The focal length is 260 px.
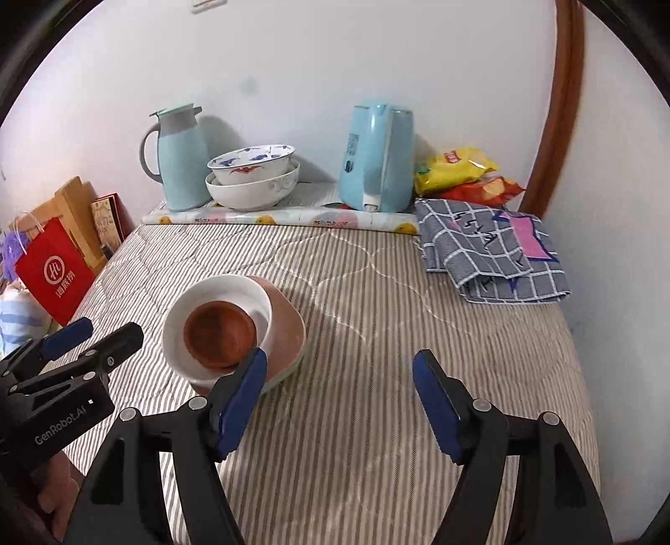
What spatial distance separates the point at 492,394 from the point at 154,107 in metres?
0.89

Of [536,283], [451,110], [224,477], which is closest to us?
[224,477]

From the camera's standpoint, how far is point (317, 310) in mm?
325

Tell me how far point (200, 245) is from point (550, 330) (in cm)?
61.3

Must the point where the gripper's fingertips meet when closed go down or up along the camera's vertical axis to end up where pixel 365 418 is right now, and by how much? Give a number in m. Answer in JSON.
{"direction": "down", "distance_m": 0.096}

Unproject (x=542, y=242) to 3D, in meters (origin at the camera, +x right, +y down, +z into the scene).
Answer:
(0.359, -0.076, 0.352)

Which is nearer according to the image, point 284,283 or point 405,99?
point 284,283

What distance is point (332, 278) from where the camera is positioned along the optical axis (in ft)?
1.19

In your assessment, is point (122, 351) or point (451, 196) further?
point (451, 196)

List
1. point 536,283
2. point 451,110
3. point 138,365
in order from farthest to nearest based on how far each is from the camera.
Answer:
point 451,110
point 536,283
point 138,365

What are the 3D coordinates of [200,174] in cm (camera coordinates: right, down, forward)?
(-30.3, -24.2, 46.4)

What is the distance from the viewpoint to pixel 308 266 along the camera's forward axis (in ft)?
1.24

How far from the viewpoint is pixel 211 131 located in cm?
48.3

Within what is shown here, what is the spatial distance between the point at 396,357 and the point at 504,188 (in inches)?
14.10

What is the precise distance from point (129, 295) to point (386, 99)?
0.61 metres

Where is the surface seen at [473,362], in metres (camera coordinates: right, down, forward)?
(0.161, 0.094, 0.273)

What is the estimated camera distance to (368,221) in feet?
1.38

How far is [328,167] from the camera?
1.817 feet

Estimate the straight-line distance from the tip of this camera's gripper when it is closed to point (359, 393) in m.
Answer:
0.14

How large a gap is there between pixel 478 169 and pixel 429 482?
1.643 feet

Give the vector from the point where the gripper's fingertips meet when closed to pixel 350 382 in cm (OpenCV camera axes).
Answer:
(1.0, 6.6, 13.1)

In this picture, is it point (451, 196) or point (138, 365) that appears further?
point (451, 196)

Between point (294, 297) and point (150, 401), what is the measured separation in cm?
23.6

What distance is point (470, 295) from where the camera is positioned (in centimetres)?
33.1

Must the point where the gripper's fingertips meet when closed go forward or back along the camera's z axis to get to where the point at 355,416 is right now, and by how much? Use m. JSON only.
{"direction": "forward", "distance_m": 0.106}

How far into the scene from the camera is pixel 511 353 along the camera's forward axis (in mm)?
278

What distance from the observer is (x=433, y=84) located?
38.9 cm
